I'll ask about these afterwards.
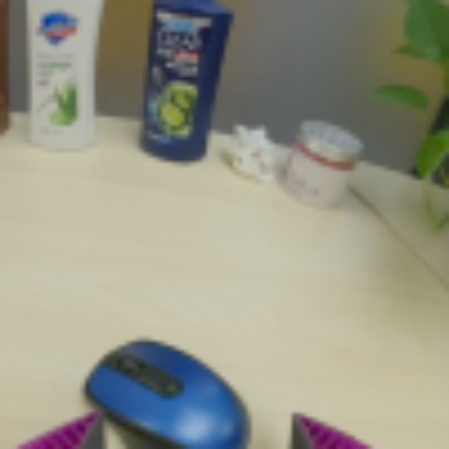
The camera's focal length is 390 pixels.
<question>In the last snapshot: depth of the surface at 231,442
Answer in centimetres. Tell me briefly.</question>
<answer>Maybe 17.0 centimetres.</answer>
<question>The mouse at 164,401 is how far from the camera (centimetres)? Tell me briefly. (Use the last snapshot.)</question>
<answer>Looks like 17.5 centimetres.</answer>
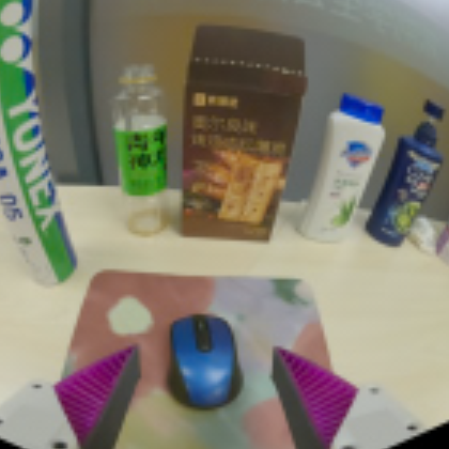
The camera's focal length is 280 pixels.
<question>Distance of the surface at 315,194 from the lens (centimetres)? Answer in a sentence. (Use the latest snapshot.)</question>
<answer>I'd say 35.1 centimetres.</answer>
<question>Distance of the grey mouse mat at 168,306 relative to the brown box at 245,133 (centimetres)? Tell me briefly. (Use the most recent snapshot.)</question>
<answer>~19.5 centimetres</answer>
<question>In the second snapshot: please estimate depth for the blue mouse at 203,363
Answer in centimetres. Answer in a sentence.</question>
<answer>The depth is 19.6 centimetres.</answer>
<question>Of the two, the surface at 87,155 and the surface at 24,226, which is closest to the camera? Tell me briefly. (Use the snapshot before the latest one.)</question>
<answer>The surface at 24,226, I think.</answer>
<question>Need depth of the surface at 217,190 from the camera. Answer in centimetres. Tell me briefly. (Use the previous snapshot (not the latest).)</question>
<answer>39.1 centimetres.</answer>
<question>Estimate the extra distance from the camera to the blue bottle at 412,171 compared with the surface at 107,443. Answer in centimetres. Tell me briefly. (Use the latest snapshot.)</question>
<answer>24.3 centimetres.</answer>
